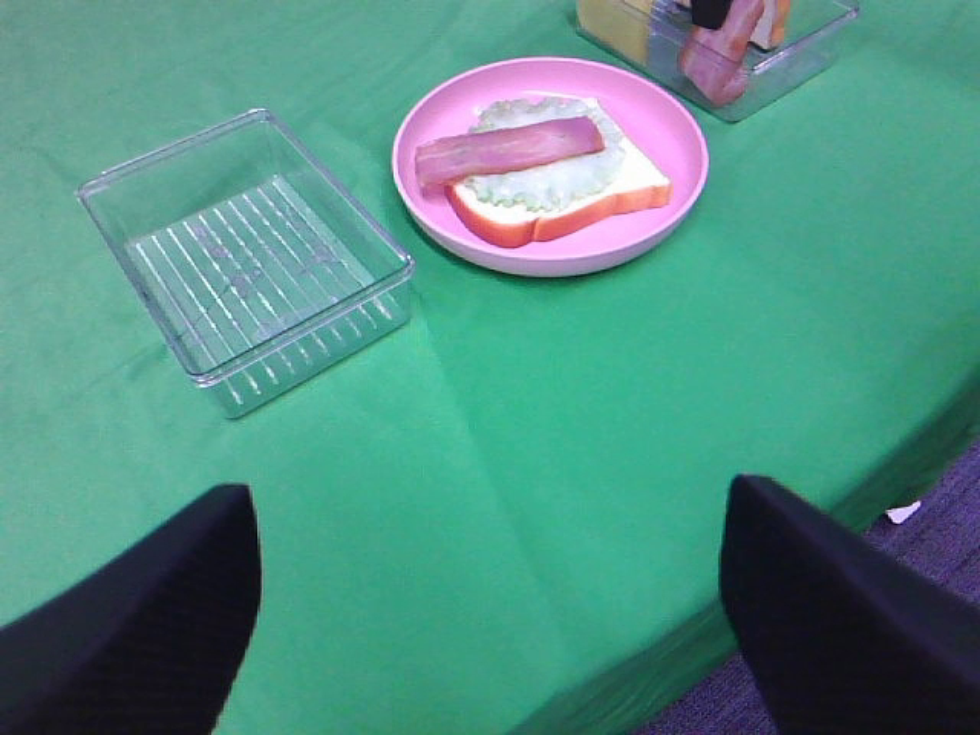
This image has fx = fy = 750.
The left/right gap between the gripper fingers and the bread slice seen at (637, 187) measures 0.105 meters right.
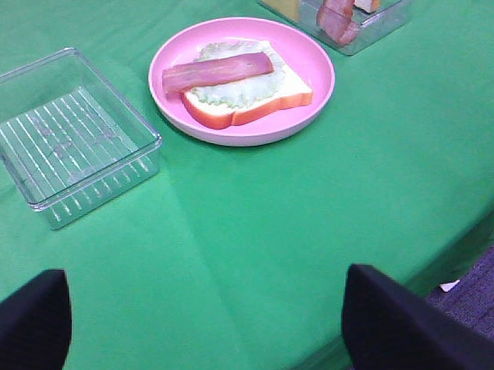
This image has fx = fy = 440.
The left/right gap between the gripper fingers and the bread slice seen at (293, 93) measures 0.104 meters right.
